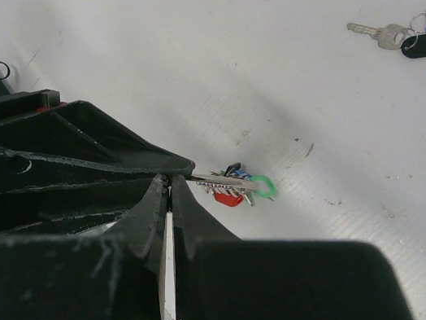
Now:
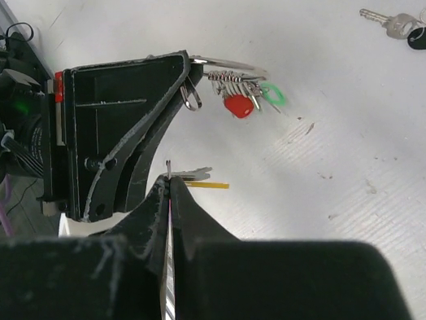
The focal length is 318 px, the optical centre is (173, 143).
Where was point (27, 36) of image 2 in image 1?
[2, 75]
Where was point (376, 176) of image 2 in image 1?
[391, 197]
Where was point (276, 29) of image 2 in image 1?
[262, 50]
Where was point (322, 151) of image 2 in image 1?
[326, 174]
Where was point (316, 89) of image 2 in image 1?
[311, 107]
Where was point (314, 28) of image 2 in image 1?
[302, 46]
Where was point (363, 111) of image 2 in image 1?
[366, 127]
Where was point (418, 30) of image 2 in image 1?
[411, 39]
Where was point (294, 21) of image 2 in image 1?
[280, 40]
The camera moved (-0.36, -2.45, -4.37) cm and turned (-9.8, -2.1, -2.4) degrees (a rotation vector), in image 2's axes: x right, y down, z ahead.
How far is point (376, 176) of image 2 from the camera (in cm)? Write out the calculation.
In image 1: (391, 197)
Lens distortion: small
Corrected for the turn = (391, 197) rotated by (9.8, 2.1, 2.4) degrees = (403, 152)
Shift in x = 403 − 376 = 27 px
Pixels from centre = 403 − 173 = 230 px
Depth = (focal length × move right − pixels from centre × move ahead) / shift = (318 × (-0.36) − 230 × (-4.37)) / 27 = (-114.48 − (-1005.1)) / 27 = 890.62 / 27 = 33.0 cm
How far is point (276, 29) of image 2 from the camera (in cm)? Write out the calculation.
In image 1: (262, 50)
Lens distortion: small
Corrected for the turn = (262, 50) rotated by (9.8, 2.1, 2.4) degrees = (287, -10)
Shift in y = -10 − 29 = -39 px
Pixels from centre = -10 − 143 = -153 px
Depth = (focal length × move down − pixels from centre × move ahead) / shift = (318 × (-2.45) − (-153) × (-4.37)) / (-39) = (-779.1 − 668.61) / (-39) = -1447.71 / (-39) = 37.1 cm
